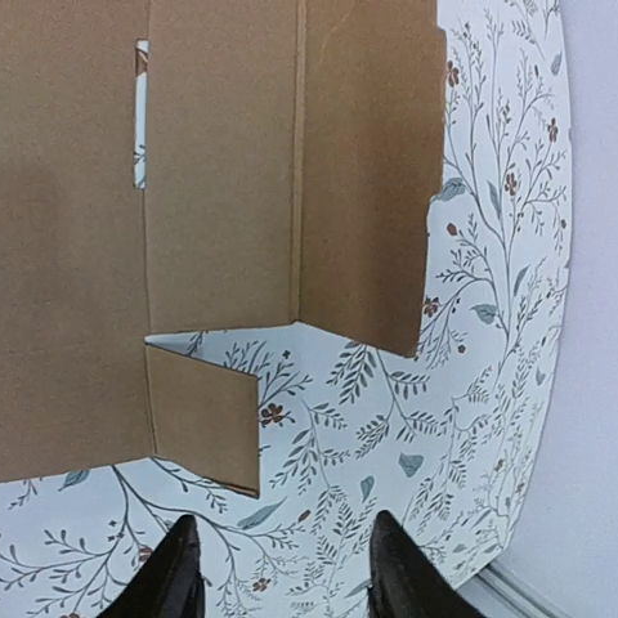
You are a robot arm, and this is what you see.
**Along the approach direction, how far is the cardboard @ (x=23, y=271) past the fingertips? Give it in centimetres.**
7.6

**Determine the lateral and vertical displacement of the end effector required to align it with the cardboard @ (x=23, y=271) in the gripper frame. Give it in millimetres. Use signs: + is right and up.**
(-97, 38)

